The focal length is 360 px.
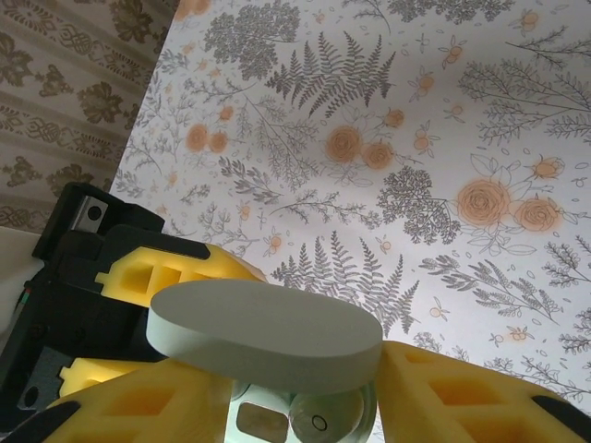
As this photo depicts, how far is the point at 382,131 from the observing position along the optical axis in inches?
14.29

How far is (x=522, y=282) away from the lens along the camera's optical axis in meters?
0.289

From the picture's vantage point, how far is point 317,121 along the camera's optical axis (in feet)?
1.317

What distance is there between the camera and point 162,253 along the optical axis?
125mm

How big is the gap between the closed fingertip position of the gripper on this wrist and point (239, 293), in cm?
2.4

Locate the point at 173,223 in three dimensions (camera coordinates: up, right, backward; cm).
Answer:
(-0.4, -17.1, -49.2)

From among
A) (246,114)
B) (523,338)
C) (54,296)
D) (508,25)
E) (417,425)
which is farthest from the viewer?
(246,114)

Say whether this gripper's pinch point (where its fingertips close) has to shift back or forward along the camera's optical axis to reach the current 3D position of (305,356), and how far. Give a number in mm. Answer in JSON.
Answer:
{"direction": "back", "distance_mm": 26}

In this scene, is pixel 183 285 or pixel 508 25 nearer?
pixel 183 285

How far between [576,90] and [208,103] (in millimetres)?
404

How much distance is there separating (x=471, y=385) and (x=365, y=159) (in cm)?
31.4

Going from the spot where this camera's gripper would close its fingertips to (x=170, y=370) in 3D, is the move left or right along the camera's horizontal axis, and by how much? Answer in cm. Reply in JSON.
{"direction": "left", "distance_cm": 2.8}

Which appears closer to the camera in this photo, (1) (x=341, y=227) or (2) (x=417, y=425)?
(2) (x=417, y=425)

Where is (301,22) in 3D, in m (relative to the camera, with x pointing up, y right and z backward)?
(0.238, 0.004, -0.429)

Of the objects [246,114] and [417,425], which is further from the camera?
[246,114]

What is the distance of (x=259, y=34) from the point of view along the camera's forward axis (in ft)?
1.505

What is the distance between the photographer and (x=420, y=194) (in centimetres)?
33.7

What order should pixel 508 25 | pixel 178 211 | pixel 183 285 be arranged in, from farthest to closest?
pixel 178 211
pixel 508 25
pixel 183 285

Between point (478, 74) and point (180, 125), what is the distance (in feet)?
1.244

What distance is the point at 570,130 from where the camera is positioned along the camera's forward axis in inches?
11.26

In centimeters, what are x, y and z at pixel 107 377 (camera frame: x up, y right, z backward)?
(-5.0, -6.1, -11.4)

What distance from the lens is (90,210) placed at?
147 mm

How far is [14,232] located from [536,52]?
0.384 m

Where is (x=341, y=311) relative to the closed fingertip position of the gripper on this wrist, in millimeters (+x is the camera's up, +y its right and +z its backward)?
(12, 10, -1)

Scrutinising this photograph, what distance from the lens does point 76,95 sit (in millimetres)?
551

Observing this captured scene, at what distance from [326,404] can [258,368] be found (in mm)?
33

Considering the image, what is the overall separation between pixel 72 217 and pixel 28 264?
0.91 inches
